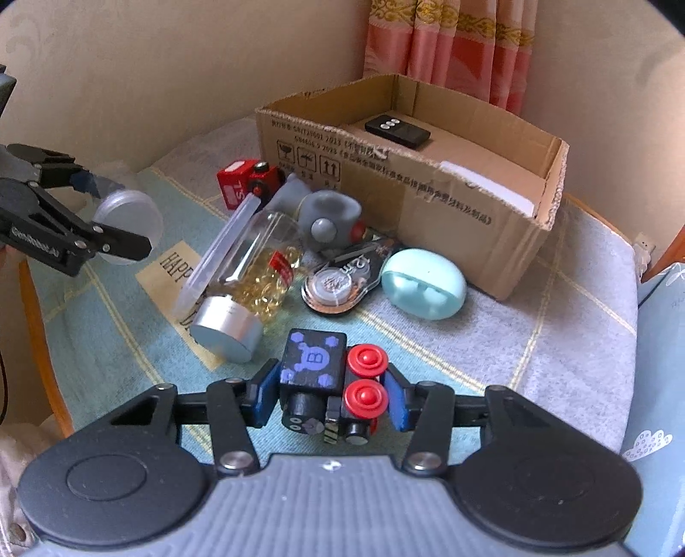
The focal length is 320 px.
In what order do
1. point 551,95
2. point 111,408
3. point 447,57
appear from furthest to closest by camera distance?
point 551,95, point 447,57, point 111,408

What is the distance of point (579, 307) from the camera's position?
21.6cm

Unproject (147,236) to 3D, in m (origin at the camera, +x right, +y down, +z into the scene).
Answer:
(-0.126, -0.039, 0.191)

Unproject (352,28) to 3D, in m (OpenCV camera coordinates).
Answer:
(0.040, -0.497, 0.442)

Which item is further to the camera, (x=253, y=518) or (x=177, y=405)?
(x=177, y=405)

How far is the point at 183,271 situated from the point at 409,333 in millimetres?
175

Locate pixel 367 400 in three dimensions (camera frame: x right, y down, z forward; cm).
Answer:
(1.4, 4.2, 12.1)

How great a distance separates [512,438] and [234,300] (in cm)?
15.0

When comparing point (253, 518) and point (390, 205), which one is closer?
point (253, 518)

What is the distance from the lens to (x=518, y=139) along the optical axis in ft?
1.038

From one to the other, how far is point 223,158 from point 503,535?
0.378 metres

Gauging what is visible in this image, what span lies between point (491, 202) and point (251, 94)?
0.403m

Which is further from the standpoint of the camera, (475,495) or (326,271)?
(326,271)

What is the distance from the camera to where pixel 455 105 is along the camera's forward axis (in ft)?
1.121

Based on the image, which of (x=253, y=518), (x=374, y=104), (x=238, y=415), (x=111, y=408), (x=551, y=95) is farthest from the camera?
(x=551, y=95)

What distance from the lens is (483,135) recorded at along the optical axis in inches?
13.59

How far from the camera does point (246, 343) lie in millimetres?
163

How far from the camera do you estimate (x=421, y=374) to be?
0.184 meters

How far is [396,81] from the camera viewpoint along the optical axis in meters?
0.363

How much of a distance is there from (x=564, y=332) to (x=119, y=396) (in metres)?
0.325

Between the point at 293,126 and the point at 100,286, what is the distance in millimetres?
209

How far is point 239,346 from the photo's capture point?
16.3 cm

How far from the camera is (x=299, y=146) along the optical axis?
0.240 metres
